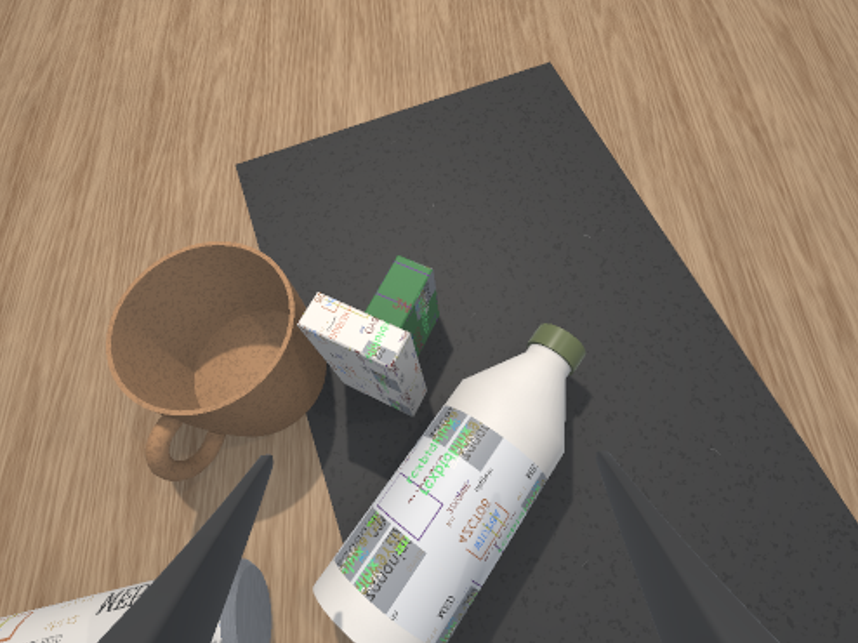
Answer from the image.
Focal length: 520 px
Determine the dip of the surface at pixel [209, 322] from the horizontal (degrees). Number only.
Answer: 83
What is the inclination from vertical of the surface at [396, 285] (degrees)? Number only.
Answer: 90
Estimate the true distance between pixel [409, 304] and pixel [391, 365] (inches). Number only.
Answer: 2.2
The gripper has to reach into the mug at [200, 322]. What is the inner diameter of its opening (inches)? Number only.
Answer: 3.4
